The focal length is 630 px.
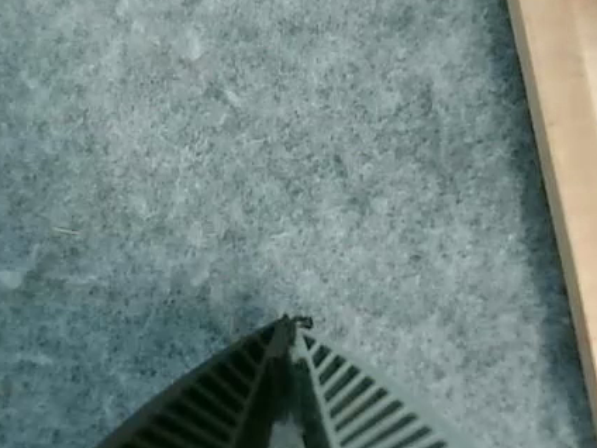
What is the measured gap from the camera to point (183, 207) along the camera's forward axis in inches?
5.59

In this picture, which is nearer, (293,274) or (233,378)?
(233,378)

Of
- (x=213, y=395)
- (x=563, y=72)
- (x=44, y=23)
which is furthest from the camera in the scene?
(x=44, y=23)

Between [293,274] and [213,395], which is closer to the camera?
[213,395]

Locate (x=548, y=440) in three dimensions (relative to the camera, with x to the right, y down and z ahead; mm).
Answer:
(50, 43, 124)

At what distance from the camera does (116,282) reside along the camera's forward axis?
0.14 meters

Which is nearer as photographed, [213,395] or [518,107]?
[213,395]

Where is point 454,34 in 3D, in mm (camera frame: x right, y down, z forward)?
(34, -41, 137)

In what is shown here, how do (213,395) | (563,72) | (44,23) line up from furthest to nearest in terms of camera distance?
(44,23)
(563,72)
(213,395)

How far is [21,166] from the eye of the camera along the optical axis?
0.489 feet

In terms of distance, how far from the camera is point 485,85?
135mm

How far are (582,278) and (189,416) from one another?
76 mm

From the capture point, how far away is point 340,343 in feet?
0.43

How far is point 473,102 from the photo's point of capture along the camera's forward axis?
0.14 m

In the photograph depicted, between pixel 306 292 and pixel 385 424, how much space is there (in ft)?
0.15

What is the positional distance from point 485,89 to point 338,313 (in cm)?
5.7

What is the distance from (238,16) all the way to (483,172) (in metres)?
0.07

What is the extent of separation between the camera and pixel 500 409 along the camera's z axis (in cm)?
12.6

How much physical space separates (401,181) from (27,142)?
0.283 ft

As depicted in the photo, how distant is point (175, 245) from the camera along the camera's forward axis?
0.463ft

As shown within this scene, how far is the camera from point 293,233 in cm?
13.7

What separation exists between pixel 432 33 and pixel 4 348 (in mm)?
117

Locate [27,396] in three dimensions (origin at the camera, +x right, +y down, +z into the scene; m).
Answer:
(-0.059, 0.038, 0.142)
